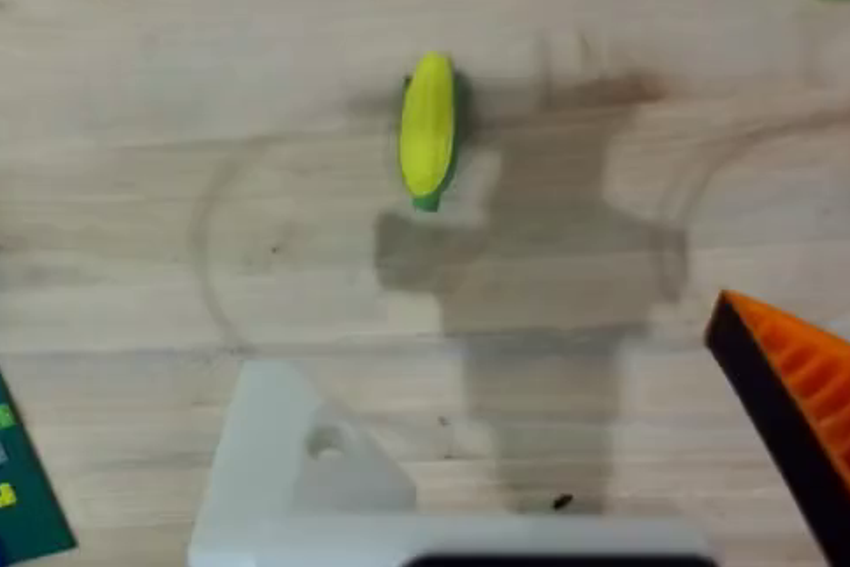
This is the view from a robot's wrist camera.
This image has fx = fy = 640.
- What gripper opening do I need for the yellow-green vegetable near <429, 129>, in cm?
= 3.5
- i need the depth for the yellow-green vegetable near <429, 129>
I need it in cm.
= 36.4
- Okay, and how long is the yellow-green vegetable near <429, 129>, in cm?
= 9.0
